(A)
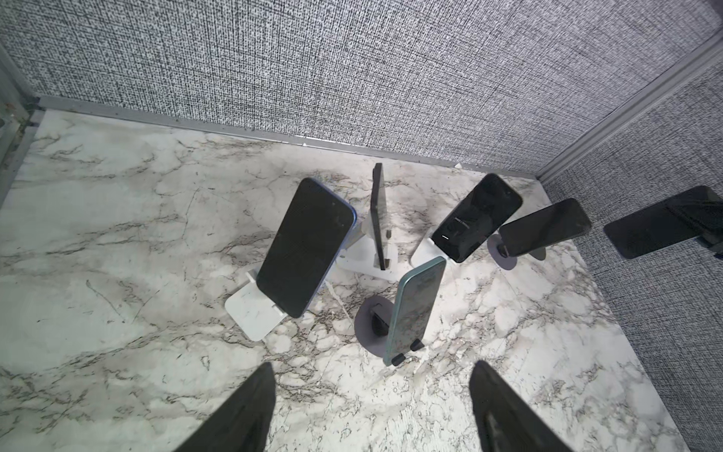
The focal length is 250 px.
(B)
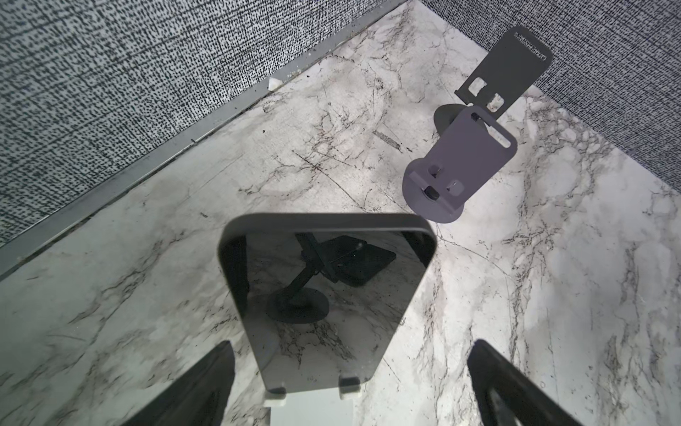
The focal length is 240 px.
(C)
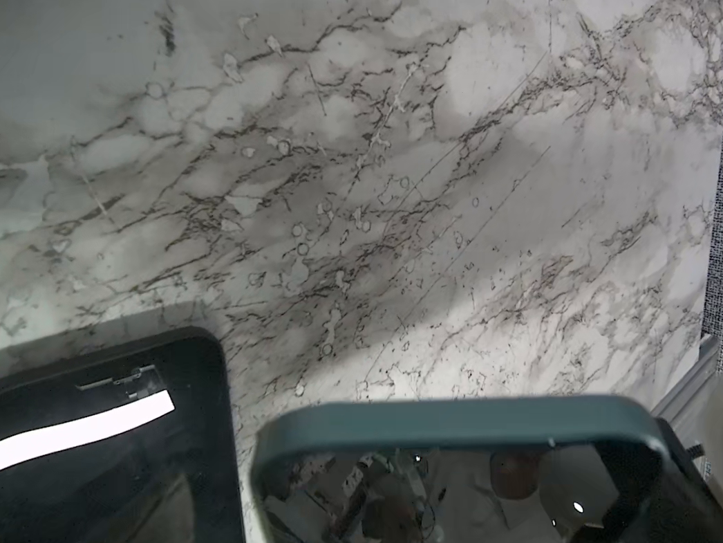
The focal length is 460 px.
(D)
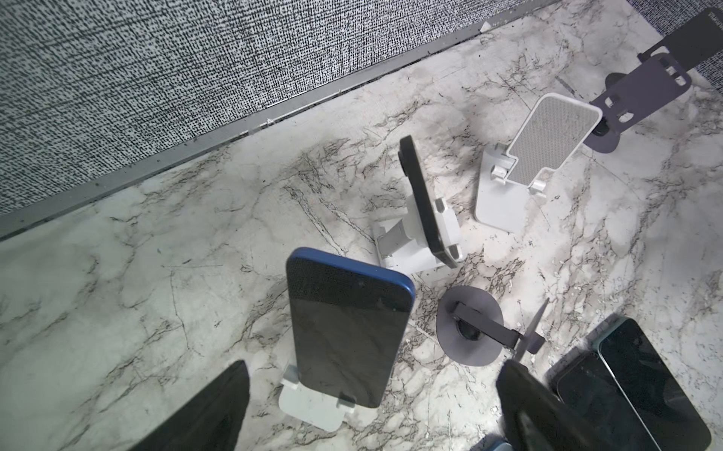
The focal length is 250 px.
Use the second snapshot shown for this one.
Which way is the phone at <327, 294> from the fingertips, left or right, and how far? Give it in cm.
0.8 cm to the left
